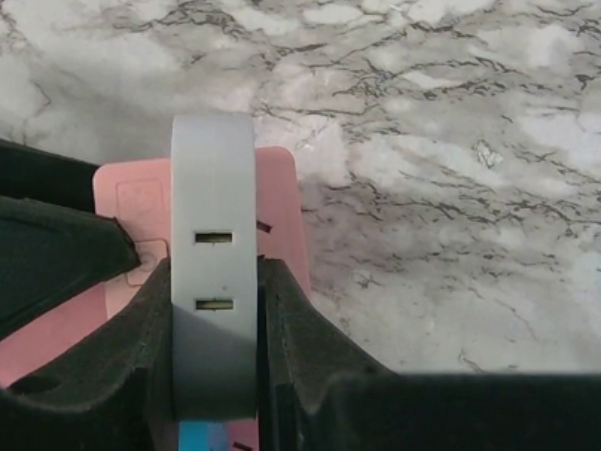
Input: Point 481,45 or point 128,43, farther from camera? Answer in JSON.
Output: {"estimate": "point 128,43"}
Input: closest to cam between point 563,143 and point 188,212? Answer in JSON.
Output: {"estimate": "point 188,212"}
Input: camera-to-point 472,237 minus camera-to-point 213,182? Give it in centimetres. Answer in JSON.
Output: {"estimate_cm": 12.3}
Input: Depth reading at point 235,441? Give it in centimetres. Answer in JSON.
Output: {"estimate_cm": 18.5}
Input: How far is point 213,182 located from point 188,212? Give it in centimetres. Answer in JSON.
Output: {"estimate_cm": 0.7}
